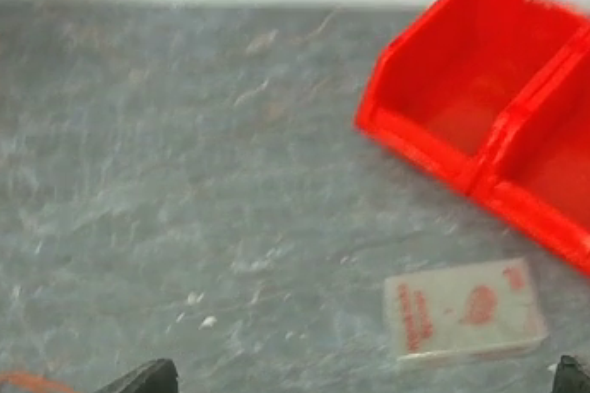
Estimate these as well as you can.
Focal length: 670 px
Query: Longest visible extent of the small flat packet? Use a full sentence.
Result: In real life, the small flat packet is about 11.3 cm long.
